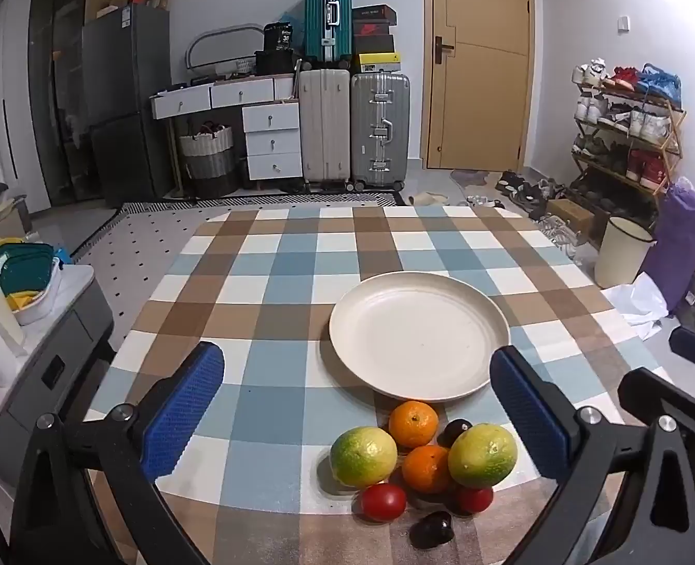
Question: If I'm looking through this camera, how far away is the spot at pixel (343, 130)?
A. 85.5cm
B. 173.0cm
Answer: B

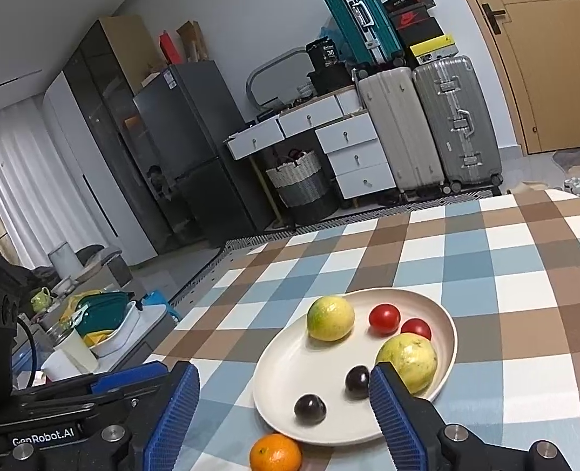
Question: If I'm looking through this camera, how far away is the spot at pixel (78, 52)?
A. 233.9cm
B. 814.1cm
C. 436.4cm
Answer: A

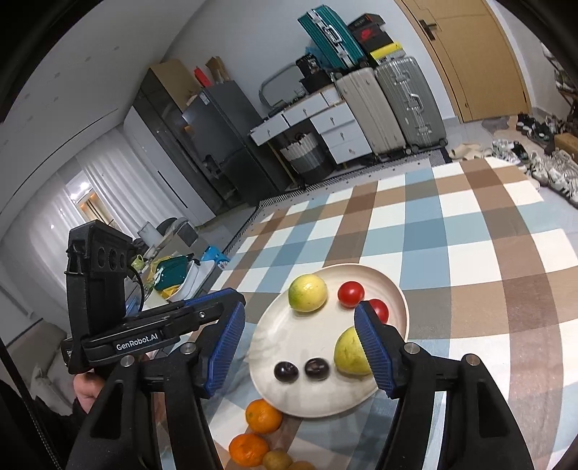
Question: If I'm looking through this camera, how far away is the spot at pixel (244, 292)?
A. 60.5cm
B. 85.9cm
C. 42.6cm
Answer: C

